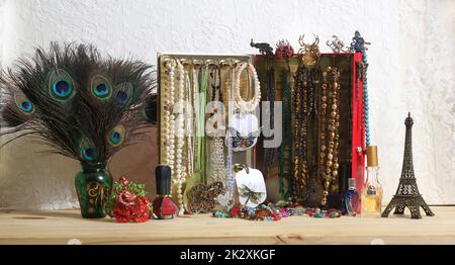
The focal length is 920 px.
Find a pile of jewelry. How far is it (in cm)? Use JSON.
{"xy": [275, 211], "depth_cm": 129.0}
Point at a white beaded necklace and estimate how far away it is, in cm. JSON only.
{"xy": [180, 137], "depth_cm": 132.4}
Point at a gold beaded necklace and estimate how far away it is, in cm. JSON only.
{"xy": [330, 128], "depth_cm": 133.1}
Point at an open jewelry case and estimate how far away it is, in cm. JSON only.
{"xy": [291, 121], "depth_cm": 135.5}
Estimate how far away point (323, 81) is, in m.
1.343
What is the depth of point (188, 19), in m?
1.478
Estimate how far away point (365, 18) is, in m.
1.495
